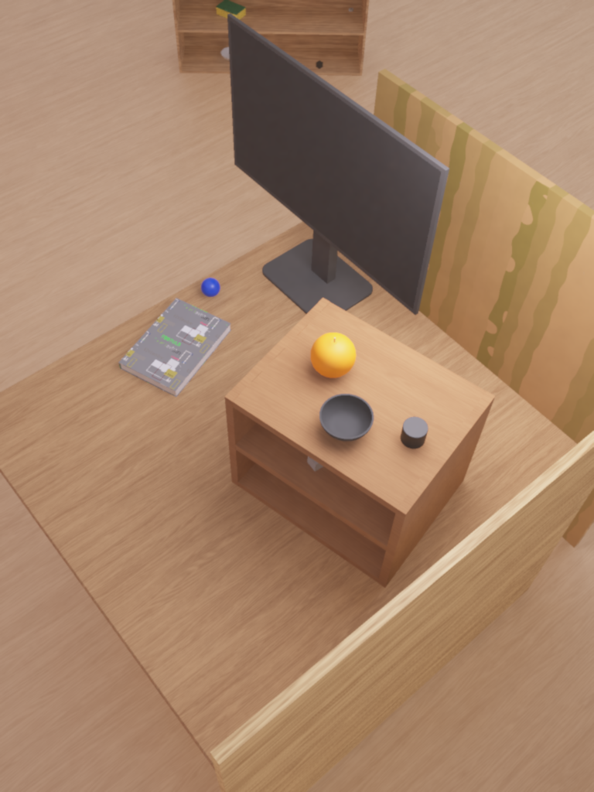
How far is the ball at column 210, row 287 away from point column 355, row 406, in feet? 2.0 feet
How far is the cylinder at column 414, row 432 away from the book at column 175, row 346, in feet? 2.1 feet
How far is point column 294, row 413 away from the bowl at column 346, row 417, in feet? 0.3 feet
How far is point column 378, row 407 away from point column 232, row 714, in feet? 1.8 feet
How far is point column 134, row 228 away from point column 285, row 192, in feet? 4.0 feet
Is the ball at column 210, row 287 located more distant from the camera compared to the cylinder at column 414, row 432? Yes or no? yes
Could you estimate how far the bowl at column 346, row 417 is from the camera, in feet? 4.4 feet
